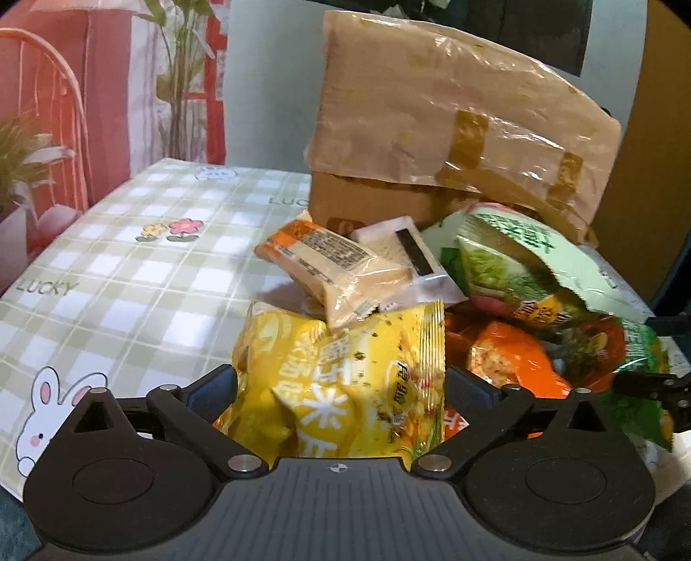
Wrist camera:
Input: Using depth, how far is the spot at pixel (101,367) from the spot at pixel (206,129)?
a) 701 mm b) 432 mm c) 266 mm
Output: a)
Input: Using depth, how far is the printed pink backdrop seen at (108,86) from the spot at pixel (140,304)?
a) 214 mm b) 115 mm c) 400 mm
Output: c)
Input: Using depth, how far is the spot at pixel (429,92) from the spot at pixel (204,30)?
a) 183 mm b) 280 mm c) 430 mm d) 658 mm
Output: d)
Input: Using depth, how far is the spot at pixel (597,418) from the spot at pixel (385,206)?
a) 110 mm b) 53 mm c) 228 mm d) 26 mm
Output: c)
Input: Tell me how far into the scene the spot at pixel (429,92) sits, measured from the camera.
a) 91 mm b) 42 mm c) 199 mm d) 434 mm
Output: c)
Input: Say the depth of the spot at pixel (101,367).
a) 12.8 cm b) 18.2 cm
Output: b)
